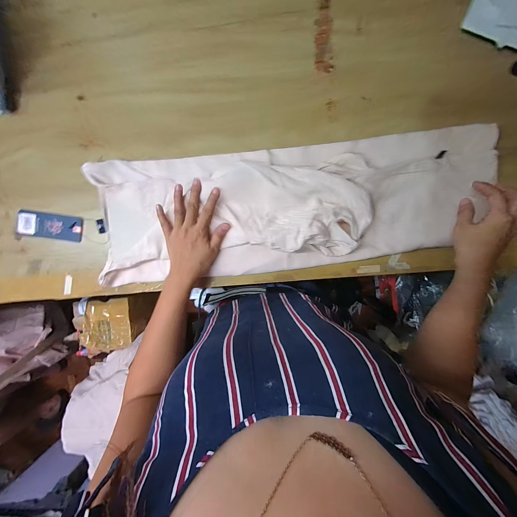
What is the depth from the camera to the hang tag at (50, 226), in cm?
40.1
